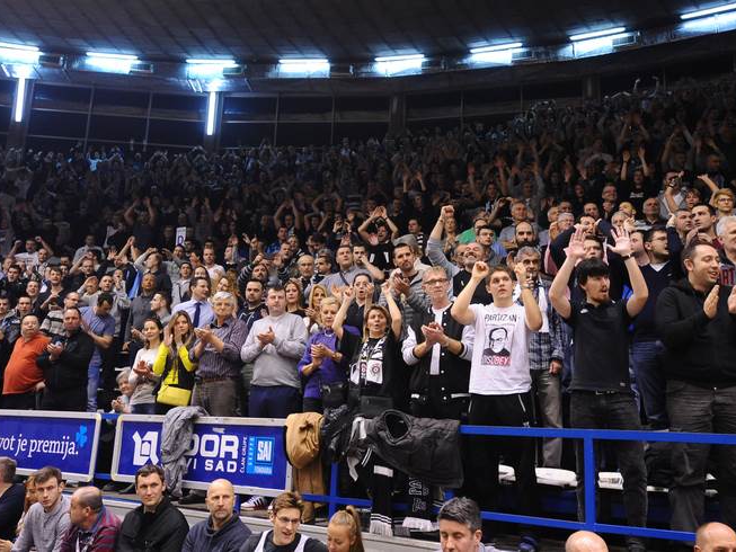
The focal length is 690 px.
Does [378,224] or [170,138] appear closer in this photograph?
[378,224]

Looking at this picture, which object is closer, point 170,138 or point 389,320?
point 389,320

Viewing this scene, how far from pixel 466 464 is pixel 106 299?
227 inches

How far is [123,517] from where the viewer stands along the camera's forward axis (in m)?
5.83

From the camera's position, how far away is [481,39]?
17147 mm

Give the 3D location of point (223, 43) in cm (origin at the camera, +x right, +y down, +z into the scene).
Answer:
(-383, -617, 1839)

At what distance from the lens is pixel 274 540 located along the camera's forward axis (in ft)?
15.3

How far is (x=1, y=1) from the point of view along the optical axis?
1666 cm

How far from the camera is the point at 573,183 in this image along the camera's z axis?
998 cm

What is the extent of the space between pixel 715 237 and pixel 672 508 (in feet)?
8.48

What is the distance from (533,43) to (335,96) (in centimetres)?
573

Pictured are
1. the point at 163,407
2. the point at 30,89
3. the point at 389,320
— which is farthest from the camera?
the point at 30,89

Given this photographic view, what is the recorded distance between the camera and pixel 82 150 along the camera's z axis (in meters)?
20.4

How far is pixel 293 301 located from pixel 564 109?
961 cm

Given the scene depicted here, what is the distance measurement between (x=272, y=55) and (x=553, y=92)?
7.63 metres

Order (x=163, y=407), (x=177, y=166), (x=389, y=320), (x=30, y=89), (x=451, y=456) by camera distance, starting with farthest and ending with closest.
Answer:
(x=30, y=89) > (x=177, y=166) > (x=163, y=407) > (x=389, y=320) > (x=451, y=456)

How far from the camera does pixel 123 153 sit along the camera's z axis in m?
19.9

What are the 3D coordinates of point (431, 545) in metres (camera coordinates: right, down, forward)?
(0.40, 1.71, 4.39)

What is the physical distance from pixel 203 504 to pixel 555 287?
3.53 metres

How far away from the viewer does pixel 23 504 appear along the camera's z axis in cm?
624

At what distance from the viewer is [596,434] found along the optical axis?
12.7 feet

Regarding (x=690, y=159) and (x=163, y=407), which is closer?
(x=163, y=407)

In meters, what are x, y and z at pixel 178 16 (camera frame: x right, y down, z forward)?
(-4.62, -6.34, 16.93)
